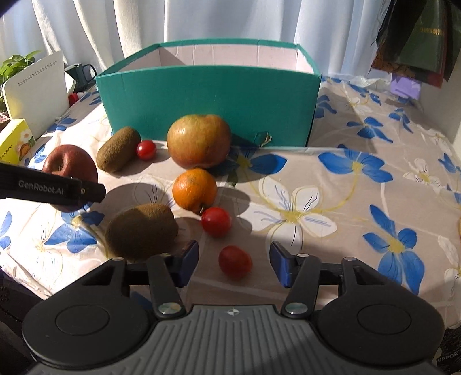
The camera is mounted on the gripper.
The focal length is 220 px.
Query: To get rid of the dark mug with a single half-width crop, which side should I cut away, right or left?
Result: Left.
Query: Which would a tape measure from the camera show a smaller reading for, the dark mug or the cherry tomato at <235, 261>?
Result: The cherry tomato.
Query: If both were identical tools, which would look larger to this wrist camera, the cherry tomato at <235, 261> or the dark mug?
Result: The cherry tomato.
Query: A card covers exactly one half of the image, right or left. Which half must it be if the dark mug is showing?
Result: Right.
